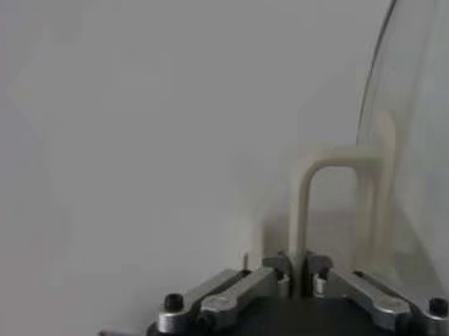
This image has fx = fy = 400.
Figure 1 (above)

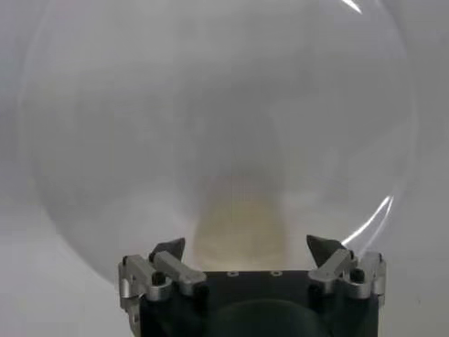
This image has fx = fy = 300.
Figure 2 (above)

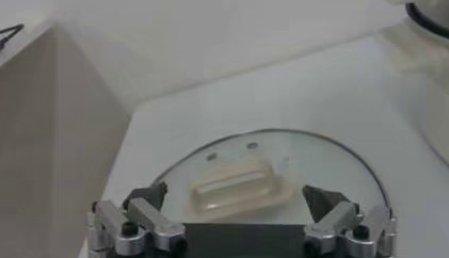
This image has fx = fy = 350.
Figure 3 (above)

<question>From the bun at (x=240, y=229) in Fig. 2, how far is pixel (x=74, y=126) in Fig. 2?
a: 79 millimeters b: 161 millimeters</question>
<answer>b</answer>
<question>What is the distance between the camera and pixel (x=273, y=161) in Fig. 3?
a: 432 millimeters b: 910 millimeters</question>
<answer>a</answer>
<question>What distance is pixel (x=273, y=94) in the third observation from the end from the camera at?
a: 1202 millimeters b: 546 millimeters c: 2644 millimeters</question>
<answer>b</answer>
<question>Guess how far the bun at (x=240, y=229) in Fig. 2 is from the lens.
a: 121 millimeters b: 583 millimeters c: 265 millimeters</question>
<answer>c</answer>
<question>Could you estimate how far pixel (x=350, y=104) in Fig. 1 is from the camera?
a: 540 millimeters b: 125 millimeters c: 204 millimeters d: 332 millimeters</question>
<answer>a</answer>
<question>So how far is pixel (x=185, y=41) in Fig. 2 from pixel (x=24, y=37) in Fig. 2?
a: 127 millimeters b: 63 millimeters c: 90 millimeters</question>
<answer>a</answer>
